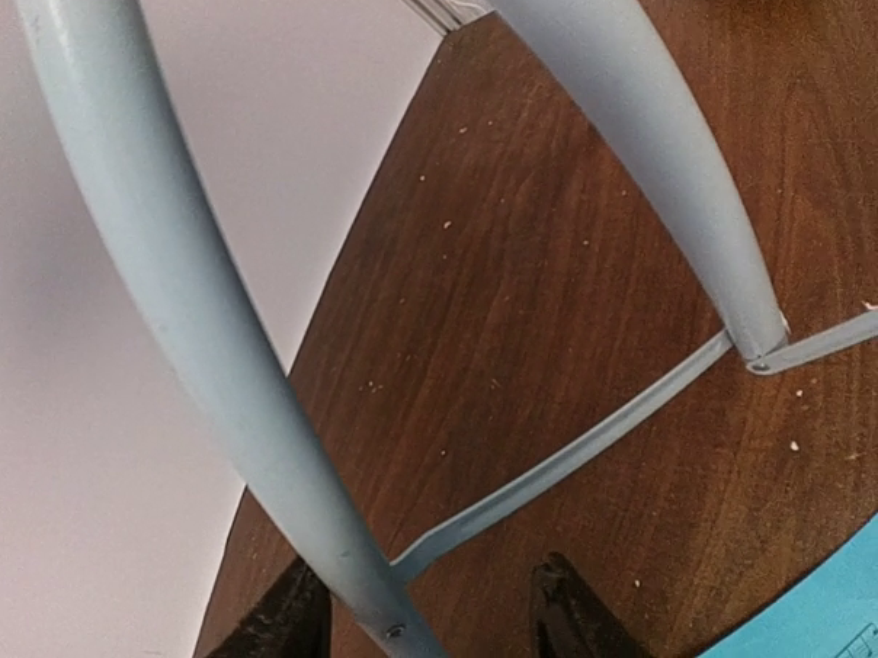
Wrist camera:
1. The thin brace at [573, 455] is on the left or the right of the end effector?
Right.
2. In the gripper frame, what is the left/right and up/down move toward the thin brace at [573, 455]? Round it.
7 centimeters right / 6 centimeters down.
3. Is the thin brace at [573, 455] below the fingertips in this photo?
No.
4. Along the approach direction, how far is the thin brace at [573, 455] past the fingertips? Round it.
11 centimeters.
